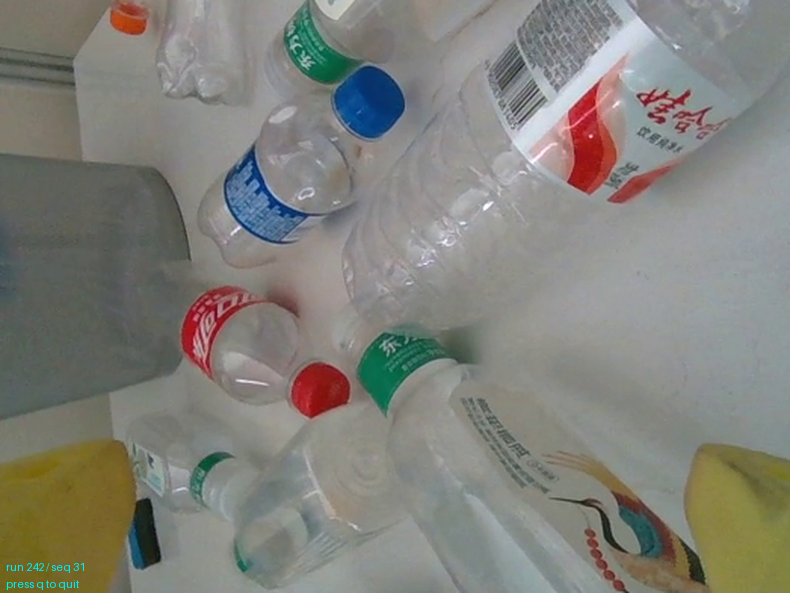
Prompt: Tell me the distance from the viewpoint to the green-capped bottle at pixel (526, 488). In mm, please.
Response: 201

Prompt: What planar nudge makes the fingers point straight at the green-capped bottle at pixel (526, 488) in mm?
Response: right 40 / down 88

